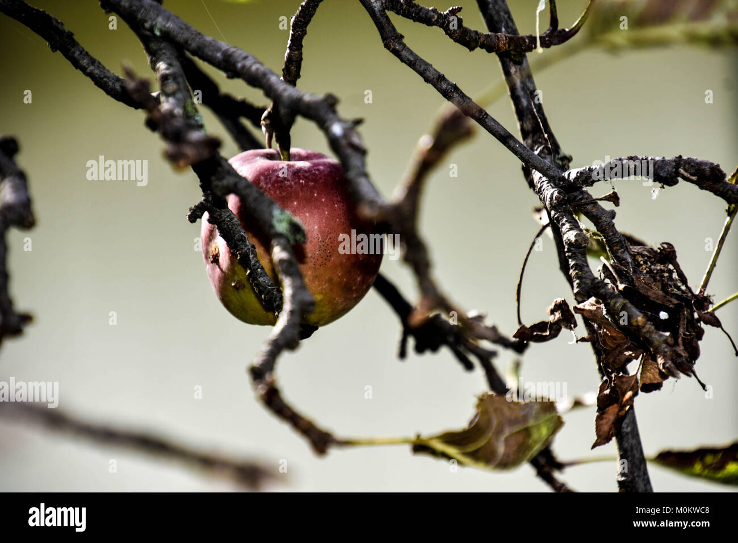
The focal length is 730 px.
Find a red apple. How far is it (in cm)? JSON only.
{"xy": [322, 230], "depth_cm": 26.6}
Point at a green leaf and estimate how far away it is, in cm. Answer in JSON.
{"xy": [497, 434], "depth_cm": 25.2}
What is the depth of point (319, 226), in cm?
26.6
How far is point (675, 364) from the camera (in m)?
0.217
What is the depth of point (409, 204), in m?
0.147
